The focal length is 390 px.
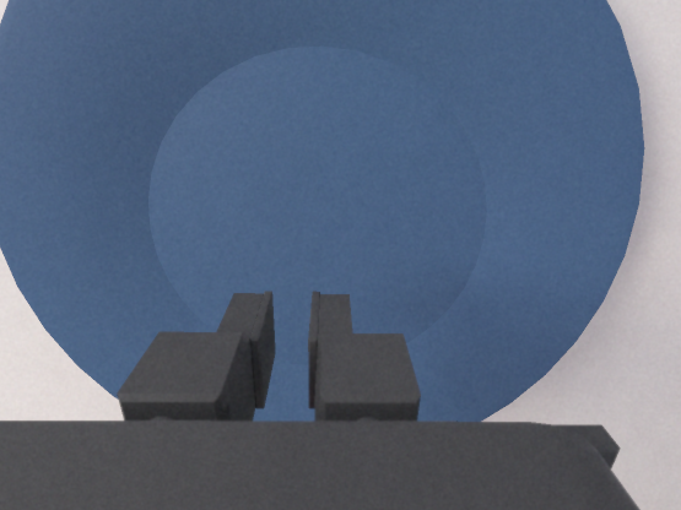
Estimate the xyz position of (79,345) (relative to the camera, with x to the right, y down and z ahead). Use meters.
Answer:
(-0.108, 0.037, 0.162)

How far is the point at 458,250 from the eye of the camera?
0.528 ft

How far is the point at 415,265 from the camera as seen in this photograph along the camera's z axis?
163 millimetres

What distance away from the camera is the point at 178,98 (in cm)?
13.4

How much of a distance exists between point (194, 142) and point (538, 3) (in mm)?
119

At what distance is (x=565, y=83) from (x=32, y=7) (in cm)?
16.3

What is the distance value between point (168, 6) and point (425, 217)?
111 millimetres

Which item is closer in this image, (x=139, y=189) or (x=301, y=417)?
(x=139, y=189)

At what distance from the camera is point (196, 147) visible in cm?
14.2

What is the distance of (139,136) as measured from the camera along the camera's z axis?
0.14 meters

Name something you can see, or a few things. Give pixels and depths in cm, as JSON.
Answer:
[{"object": "plate", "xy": [315, 159], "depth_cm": 14.4}]

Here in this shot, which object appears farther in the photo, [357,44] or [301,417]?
[301,417]

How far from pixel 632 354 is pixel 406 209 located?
5.45 inches

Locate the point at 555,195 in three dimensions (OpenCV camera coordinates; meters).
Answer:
(0.079, -0.022, 0.144)

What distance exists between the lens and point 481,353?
174mm

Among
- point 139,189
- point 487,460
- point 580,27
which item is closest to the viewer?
point 487,460

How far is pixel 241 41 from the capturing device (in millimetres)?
126

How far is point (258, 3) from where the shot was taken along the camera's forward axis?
120mm
